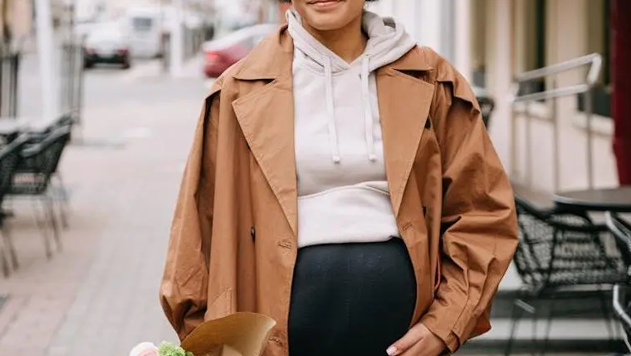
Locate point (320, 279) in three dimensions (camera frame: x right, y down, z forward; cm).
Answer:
(1, 20, 275)

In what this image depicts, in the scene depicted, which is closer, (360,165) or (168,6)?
(360,165)

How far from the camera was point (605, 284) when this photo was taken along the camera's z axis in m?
6.30

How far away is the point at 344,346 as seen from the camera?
2757mm

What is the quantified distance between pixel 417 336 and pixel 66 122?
10295 mm

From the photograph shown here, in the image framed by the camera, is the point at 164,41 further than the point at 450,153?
Yes

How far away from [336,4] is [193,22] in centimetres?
6228

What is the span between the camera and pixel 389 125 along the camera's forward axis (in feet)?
9.16

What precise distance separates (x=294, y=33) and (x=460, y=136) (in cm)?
40

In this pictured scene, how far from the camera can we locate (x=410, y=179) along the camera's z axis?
2795 millimetres

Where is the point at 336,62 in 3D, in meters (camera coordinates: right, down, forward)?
(0.04, -0.23, 2.85)

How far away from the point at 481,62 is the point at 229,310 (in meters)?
14.6

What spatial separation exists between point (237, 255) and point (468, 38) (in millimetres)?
14661

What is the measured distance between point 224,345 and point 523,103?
11.7 metres

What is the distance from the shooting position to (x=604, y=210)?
6280mm

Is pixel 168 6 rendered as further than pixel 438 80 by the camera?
Yes

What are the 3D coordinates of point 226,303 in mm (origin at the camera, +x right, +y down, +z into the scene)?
(-176, 246, 2773)

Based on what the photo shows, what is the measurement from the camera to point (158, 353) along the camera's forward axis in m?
2.68

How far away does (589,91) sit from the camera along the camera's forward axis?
9.83m

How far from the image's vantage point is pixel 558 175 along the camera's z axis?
12.8 m

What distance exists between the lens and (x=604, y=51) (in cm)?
1174

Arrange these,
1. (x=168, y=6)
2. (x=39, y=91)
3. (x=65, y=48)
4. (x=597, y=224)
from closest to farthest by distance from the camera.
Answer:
(x=597, y=224) → (x=65, y=48) → (x=39, y=91) → (x=168, y=6)

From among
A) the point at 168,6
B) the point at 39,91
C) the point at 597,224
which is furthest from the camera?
the point at 168,6
